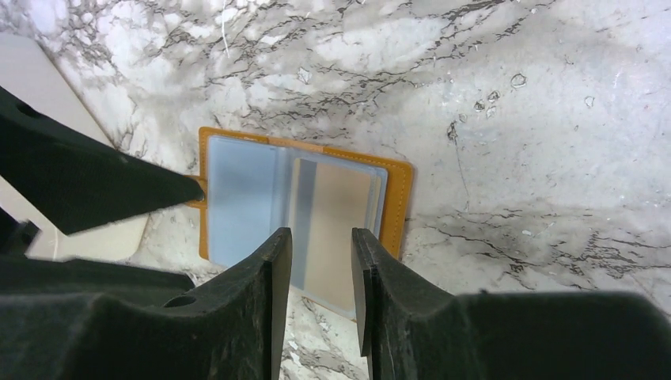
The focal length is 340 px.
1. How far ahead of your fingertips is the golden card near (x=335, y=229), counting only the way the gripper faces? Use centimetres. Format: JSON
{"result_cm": 3.2}
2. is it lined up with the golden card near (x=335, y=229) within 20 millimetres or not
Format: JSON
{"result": false}
